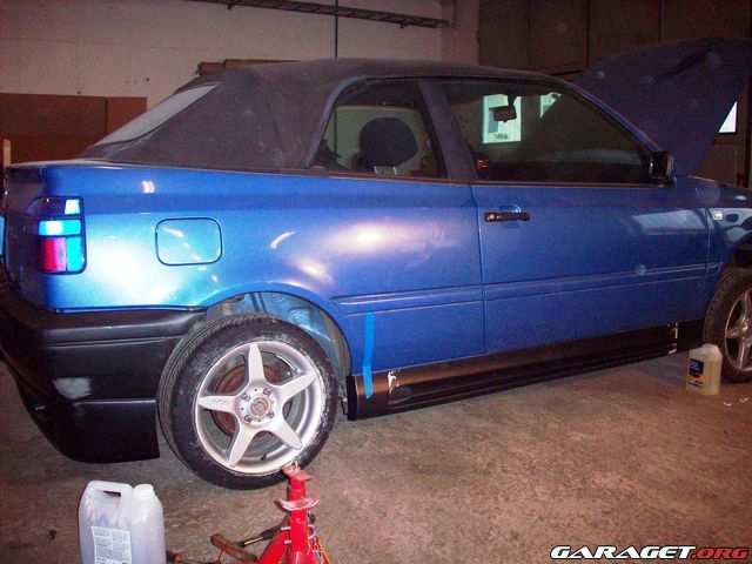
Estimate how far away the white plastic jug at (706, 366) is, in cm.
359.8
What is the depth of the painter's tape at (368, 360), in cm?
270.0
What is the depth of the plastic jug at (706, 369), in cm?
359.8
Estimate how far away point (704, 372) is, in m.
3.558
